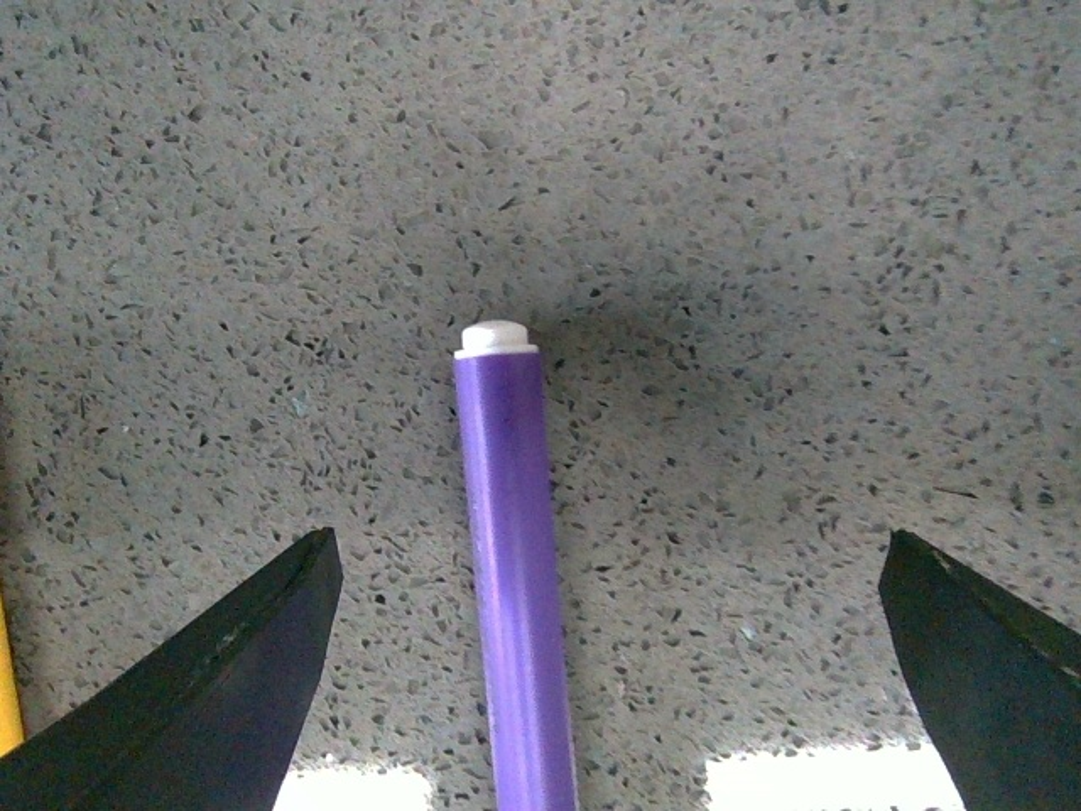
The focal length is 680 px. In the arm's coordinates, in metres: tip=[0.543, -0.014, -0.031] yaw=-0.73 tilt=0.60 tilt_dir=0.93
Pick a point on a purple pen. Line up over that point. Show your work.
Purple pen: at (497, 364)
Where the gripper would land: (592, 535)
Gap right in the image ≈ -0.017 m
Gap up in the image ≈ 0.031 m
Image right, in the arm's axes = (cos(yaw), sin(yaw)) = (cos(-0.73), sin(-0.73)) = (0.745, -0.667)
Image up, in the arm's axes = (-sin(yaw), cos(yaw)) = (0.667, 0.745)
Move = gap right × image right + gap up × image up = -0.017 × (0.745, -0.667) + 0.031 × (0.667, 0.745) = (0.008, 0.034) m
Goal = tip + move = (0.543, -0.014) + (0.008, 0.034) = (0.551, 0.020) m
Distance to move = √(0.008² + 0.034²) = 0.035 m
Lined up before the move (within 0.02 m)? 0.035 ≥ 0.02, so no
